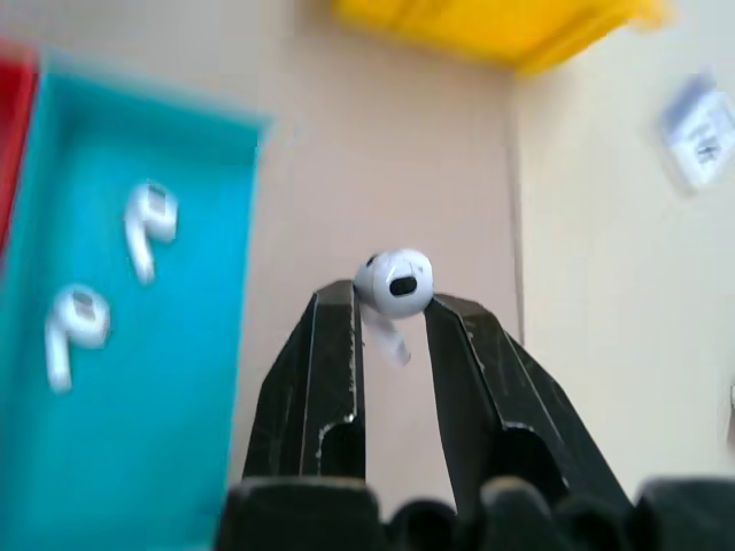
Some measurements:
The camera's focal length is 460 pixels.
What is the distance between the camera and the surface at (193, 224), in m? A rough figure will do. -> It's about 0.17 m away.
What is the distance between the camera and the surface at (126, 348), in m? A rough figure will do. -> It's about 0.15 m away.
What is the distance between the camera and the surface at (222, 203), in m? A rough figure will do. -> It's about 0.18 m away.
